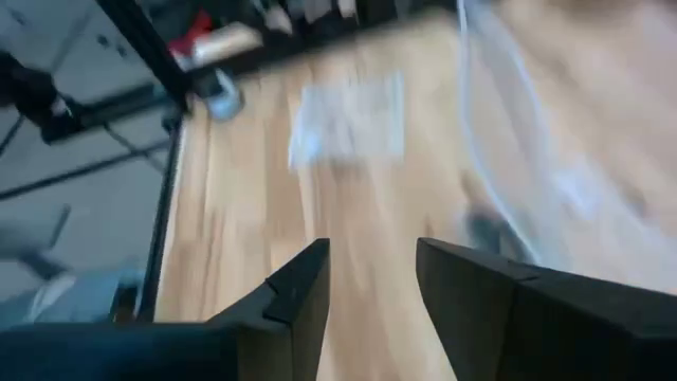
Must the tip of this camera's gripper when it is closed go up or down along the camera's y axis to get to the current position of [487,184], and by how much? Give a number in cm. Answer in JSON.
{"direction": "up", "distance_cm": 2.6}

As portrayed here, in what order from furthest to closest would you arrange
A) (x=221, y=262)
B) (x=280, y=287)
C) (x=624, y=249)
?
(x=221, y=262)
(x=624, y=249)
(x=280, y=287)

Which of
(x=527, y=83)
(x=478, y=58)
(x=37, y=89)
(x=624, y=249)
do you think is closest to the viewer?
(x=624, y=249)

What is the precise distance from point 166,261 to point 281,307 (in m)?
0.404

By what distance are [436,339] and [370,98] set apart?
1.076ft

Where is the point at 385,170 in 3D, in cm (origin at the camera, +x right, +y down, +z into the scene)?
(5.4, -2.5, 40.9)

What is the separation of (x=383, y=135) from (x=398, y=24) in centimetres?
25.4

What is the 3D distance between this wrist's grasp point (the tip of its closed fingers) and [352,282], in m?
0.241

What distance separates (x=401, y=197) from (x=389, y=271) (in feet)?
0.287

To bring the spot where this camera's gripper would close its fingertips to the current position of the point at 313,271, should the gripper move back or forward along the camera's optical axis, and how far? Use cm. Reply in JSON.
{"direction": "back", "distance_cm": 3.0}

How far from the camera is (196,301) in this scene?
14.51 inches

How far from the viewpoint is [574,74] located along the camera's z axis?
0.423 meters

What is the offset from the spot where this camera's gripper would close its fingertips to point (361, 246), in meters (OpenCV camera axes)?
(0.011, 0.038, 0.250)

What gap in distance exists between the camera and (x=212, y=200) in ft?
1.478

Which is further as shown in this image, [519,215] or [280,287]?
[519,215]

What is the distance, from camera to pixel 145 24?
1.657 ft

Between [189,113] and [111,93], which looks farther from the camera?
[111,93]

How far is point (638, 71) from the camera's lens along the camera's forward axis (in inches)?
15.83

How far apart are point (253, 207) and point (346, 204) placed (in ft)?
0.391

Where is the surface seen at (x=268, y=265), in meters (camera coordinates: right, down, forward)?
(-0.079, 0.080, 0.373)

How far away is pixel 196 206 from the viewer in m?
0.451

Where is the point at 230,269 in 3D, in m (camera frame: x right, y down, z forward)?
(-0.123, 0.087, 0.382)

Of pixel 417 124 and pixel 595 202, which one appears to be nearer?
pixel 595 202

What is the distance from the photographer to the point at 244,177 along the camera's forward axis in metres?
0.460

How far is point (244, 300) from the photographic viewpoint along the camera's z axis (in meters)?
0.067

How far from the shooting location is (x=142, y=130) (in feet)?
1.947

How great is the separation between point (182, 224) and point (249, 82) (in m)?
0.283
